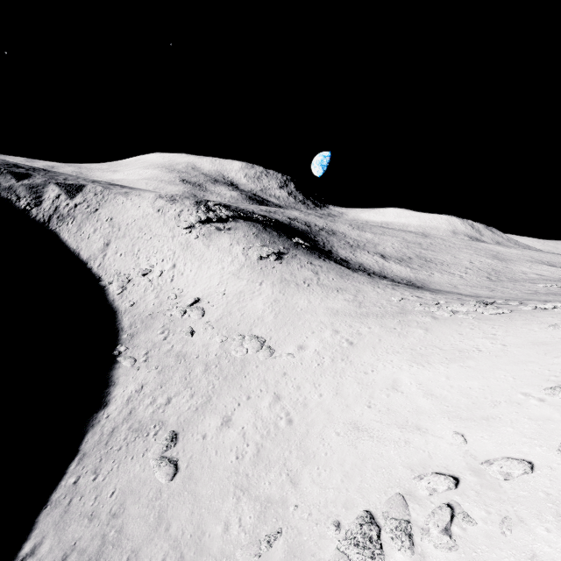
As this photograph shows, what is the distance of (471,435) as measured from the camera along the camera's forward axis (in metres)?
11.0

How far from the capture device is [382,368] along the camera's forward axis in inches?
675

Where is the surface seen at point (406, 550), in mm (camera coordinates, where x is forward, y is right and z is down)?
(8086, 3626, 7795)

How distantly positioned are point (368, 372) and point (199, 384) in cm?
1184

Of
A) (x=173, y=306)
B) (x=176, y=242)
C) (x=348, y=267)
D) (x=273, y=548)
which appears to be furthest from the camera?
(x=348, y=267)

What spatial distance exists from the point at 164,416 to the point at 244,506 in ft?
28.0

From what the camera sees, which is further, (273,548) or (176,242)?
(176,242)

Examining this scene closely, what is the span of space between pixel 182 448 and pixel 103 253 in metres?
31.3

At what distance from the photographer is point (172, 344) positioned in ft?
84.3

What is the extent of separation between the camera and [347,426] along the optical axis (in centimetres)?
1373

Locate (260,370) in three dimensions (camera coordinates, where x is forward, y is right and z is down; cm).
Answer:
(2072, -146, 664)

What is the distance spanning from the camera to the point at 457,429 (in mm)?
11508

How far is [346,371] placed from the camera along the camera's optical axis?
18156mm

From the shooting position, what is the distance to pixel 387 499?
32.0 feet

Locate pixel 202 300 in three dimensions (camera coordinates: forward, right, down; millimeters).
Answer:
(32000, -8850, 2250)

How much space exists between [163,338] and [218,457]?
595 inches

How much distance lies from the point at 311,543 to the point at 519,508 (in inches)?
247

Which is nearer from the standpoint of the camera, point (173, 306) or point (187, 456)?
point (187, 456)

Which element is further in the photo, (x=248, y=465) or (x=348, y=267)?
(x=348, y=267)

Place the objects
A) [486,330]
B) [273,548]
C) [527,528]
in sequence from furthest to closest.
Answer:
[486,330] > [273,548] > [527,528]

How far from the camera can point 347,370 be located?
18.2 metres

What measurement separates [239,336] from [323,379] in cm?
1008

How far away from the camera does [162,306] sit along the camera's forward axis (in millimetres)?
31422
